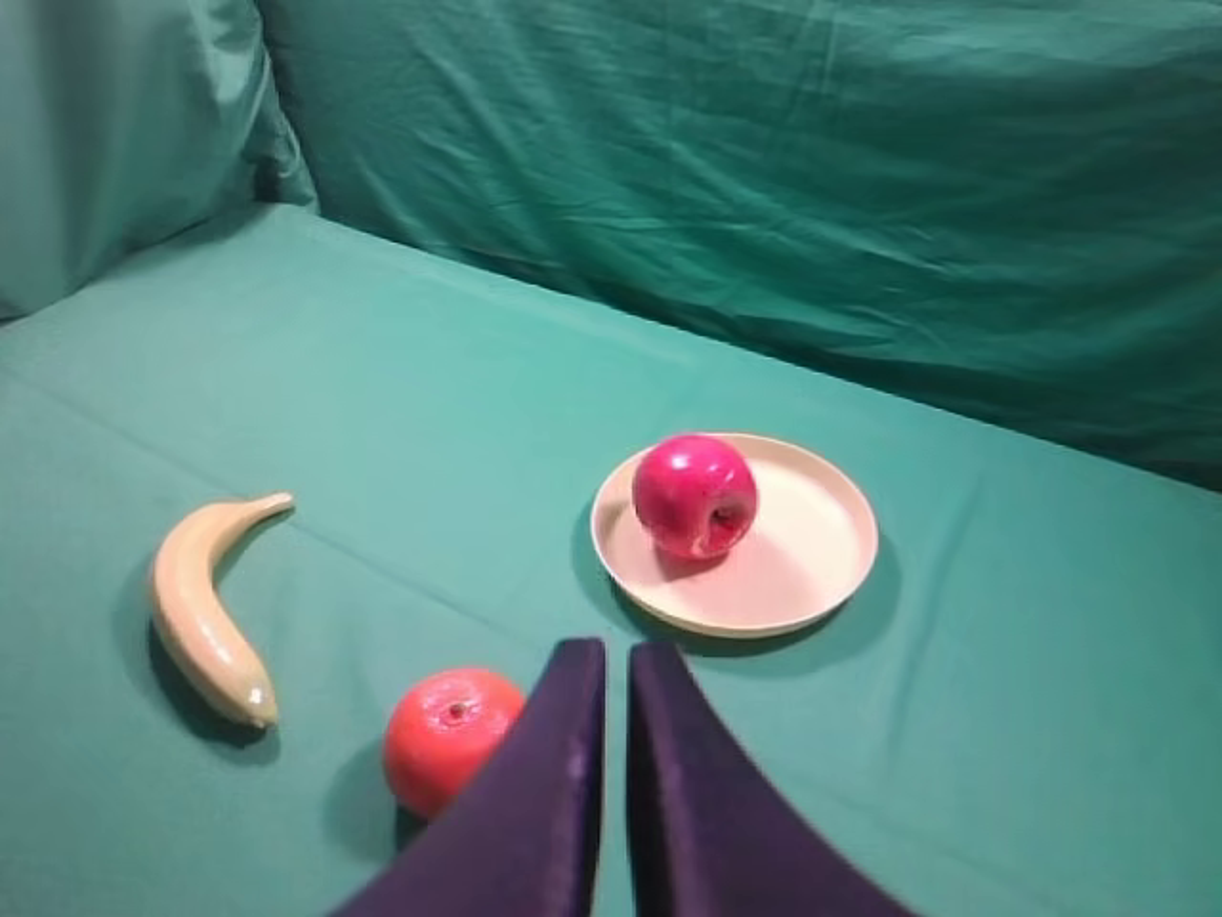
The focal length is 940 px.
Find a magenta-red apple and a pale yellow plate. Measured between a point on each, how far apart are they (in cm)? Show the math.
Magenta-red apple: pixel (697, 497), depth ≈ 57.1 cm
Pale yellow plate: pixel (820, 545), depth ≈ 62.8 cm
Difference in the image plane ≈ 9.3 cm
Depth difference = 62.8 - 57.1 = 5.7 cm
Distance = sqrt(difference in the image plane^2 + depth difference^2) = sqrt(9.3^2 + 5.7^2) = 10.9 cm
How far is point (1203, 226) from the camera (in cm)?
61.4
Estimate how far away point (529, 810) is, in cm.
7.9
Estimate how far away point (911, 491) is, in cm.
67.3
